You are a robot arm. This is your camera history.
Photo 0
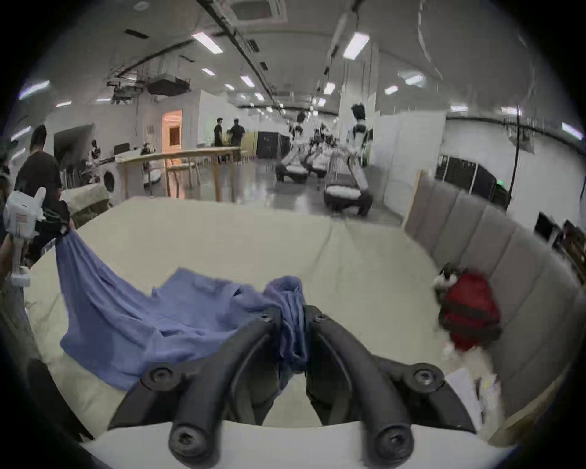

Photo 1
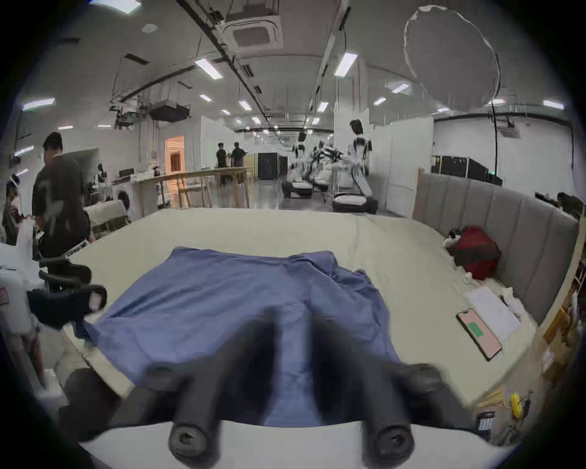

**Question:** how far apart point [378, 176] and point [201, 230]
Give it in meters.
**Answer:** 3.49

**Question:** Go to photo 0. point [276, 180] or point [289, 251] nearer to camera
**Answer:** point [289, 251]

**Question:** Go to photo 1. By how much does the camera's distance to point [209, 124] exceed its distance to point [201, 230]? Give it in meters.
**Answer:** 5.03

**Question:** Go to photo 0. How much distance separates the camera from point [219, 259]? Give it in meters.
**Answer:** 0.52

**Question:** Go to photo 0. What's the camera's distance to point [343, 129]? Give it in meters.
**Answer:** 4.64

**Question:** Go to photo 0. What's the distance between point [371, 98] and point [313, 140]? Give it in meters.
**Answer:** 1.51

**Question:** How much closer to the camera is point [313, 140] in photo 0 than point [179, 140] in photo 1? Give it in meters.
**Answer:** 2.20

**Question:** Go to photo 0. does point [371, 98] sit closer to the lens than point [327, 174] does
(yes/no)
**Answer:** Yes.

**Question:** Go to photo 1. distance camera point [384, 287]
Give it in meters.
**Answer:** 0.41

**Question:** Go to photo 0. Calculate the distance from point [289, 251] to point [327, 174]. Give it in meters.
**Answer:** 4.29

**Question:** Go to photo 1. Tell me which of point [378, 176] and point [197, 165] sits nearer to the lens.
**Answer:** point [378, 176]

